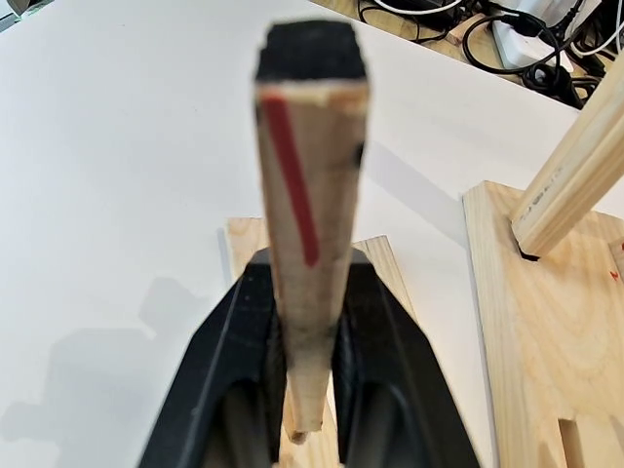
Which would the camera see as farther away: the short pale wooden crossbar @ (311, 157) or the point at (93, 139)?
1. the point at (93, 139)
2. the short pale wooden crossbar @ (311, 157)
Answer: 1
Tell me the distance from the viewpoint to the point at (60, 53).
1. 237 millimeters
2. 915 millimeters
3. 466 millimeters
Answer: 1
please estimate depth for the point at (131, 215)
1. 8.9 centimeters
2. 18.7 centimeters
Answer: 2
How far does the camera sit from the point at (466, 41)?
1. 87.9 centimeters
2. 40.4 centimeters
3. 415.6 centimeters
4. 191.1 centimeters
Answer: 2
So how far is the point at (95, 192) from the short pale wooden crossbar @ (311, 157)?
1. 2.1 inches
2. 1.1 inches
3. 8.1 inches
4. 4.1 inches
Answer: 3
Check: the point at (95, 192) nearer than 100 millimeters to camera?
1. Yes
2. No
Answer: 2
